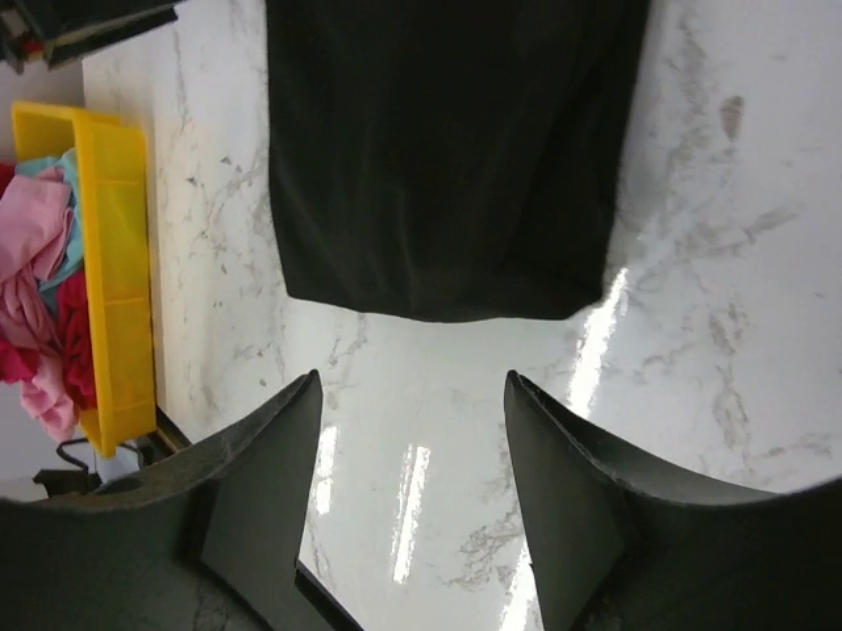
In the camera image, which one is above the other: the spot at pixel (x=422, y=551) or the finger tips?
The finger tips

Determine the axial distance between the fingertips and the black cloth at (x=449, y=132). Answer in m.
0.126 metres

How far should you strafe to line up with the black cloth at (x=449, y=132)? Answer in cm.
Right by 1.6 centimetres

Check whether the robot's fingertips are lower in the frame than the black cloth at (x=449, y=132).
Yes

